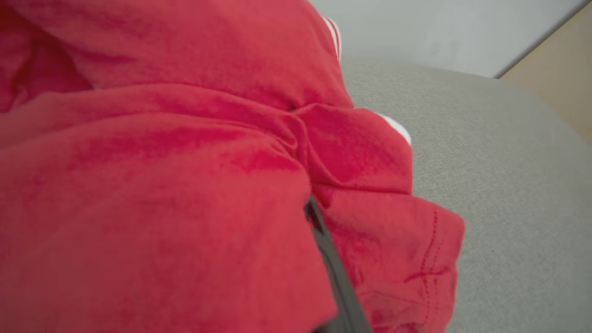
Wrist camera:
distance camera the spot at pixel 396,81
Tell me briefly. Close to 9.5 inches.
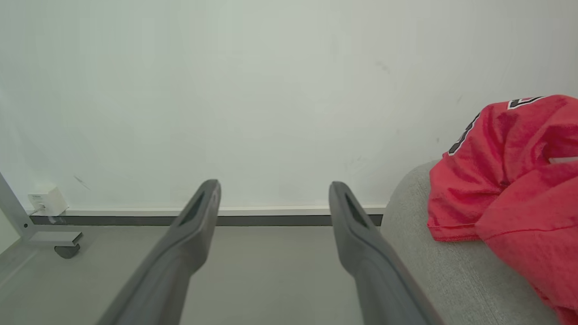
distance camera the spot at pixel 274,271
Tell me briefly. Close to 27.0 inches.
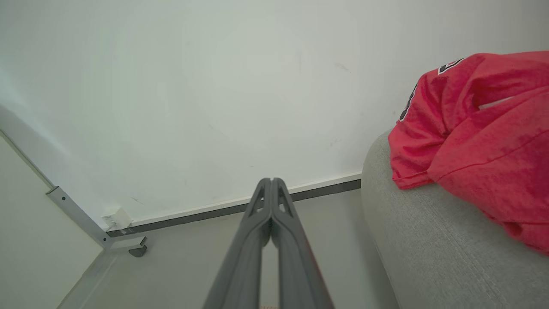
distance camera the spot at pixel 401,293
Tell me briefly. Close to 12.2 inches.
